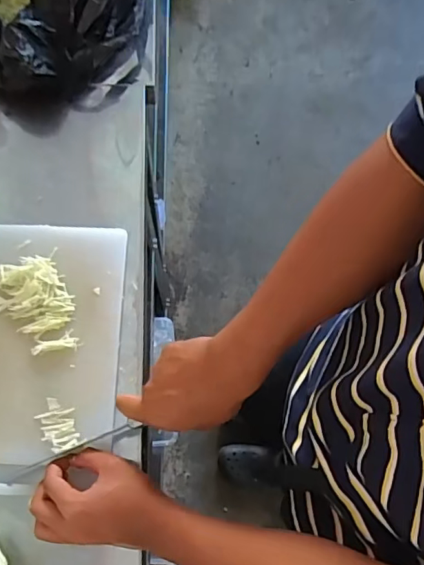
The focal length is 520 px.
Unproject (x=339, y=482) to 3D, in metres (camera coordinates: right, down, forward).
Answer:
(0.105, 0.164, 0.397)

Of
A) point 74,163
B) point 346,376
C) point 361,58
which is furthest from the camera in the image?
point 361,58

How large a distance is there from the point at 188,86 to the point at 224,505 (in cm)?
120.5

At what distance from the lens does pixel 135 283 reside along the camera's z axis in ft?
2.006

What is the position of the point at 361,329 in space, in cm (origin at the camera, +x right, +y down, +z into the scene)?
(11.7, 3.9, 40.4)

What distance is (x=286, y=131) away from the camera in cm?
160.9

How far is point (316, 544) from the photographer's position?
1.226ft

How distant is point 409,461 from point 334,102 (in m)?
1.474

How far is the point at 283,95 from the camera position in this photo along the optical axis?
1640mm

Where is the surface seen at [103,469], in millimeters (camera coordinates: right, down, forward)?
(-107, 187, 484)

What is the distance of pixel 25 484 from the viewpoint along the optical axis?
1.692ft

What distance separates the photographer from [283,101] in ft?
5.363

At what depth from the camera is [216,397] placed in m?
0.443

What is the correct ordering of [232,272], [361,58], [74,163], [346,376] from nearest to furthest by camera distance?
[346,376], [74,163], [232,272], [361,58]

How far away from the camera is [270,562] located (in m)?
0.368

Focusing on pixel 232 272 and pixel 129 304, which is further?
pixel 232 272

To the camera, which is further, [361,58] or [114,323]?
[361,58]

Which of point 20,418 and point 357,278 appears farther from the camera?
point 20,418

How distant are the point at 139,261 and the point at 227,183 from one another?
0.978m

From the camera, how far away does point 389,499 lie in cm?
32.3

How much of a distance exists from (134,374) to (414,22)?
158.6 centimetres

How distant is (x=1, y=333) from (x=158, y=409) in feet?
0.710

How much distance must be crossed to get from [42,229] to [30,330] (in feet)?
0.406
